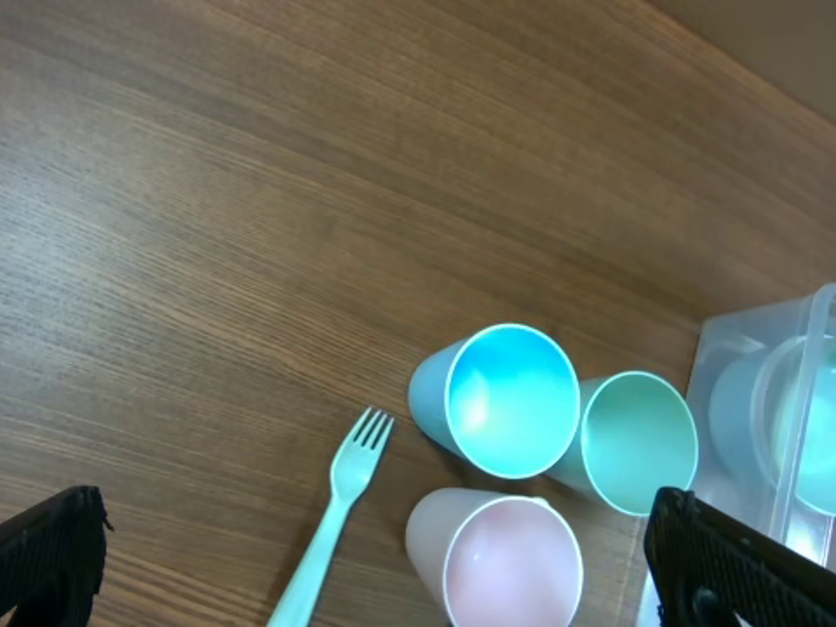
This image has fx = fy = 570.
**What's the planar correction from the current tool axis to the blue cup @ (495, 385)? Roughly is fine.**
The sideways and vertical offset from the gripper's axis to the blue cup @ (495, 385) is 7 cm right and 12 cm down.

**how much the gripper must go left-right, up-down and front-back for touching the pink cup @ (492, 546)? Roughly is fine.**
6 cm right, 16 cm down and 14 cm forward to reach the pink cup @ (492, 546).

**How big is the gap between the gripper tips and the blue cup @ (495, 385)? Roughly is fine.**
27 cm.

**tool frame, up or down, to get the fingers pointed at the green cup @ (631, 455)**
To aim directly at the green cup @ (631, 455), the end effector must shift, in its own frame, down.

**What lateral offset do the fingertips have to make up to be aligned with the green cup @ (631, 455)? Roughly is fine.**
Approximately 15 cm right.

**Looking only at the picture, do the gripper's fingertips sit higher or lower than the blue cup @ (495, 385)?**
The gripper's fingertips are lower in the picture.

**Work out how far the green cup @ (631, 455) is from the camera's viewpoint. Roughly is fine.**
Its depth is about 33 cm.

